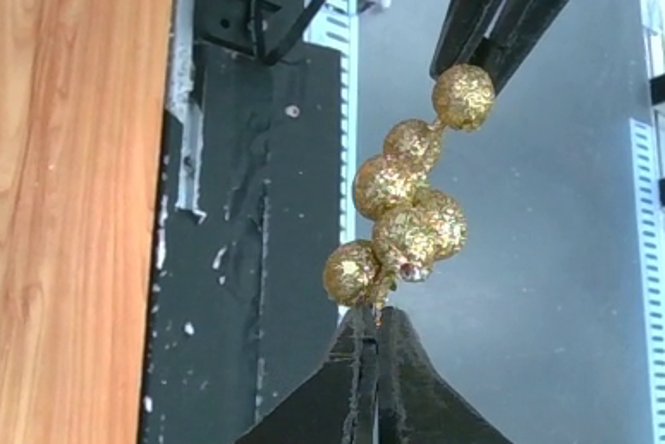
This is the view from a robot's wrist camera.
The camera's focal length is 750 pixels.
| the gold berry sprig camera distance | 15 cm |
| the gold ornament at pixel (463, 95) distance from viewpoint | 15 cm |
